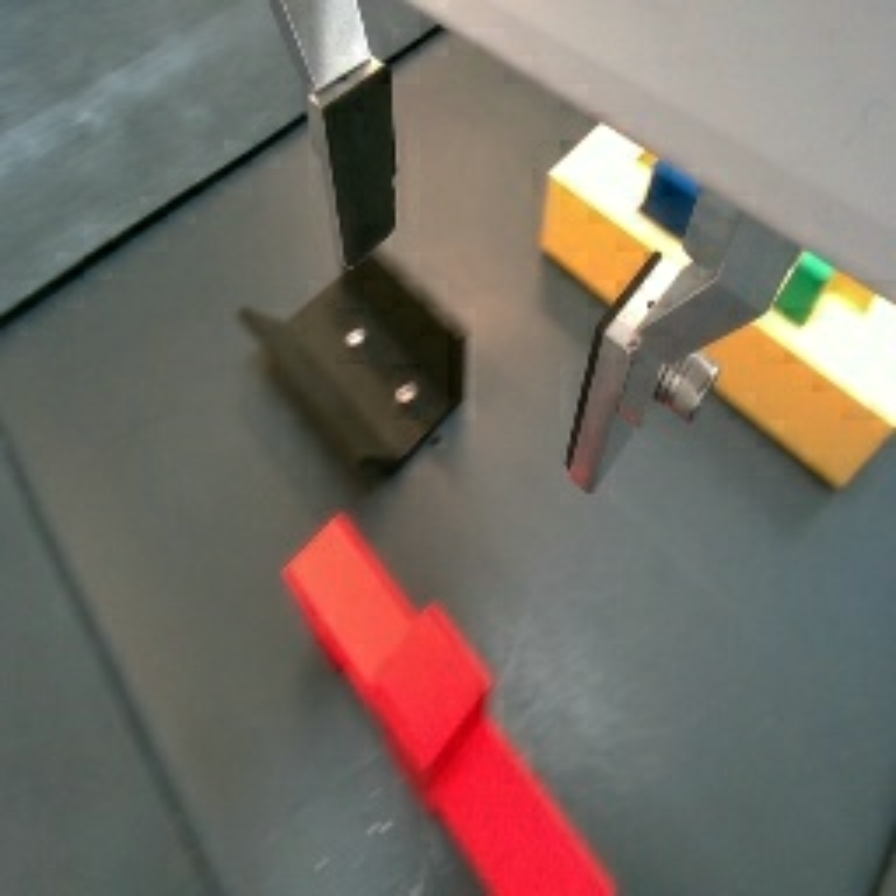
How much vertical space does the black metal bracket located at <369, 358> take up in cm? approximately 4 centimeters
